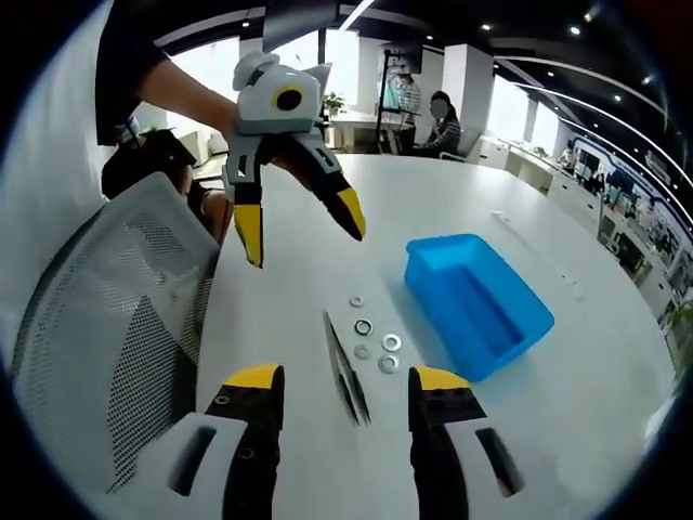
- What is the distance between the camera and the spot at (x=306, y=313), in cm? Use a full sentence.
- The camera is separated from the spot at (x=306, y=313) by 23.6 cm.
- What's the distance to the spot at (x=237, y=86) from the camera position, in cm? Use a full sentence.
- The spot at (x=237, y=86) appears at a camera distance of 14.3 cm.
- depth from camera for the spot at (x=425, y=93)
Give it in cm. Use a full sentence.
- Along the camera's viewing axis, the spot at (x=425, y=93) is 312.7 cm out.
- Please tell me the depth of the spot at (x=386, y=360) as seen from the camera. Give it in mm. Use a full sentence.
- The estimated depth of the spot at (x=386, y=360) from the camera is 199 mm.
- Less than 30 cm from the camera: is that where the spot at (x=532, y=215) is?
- No.
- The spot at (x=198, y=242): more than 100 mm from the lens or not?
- Yes.
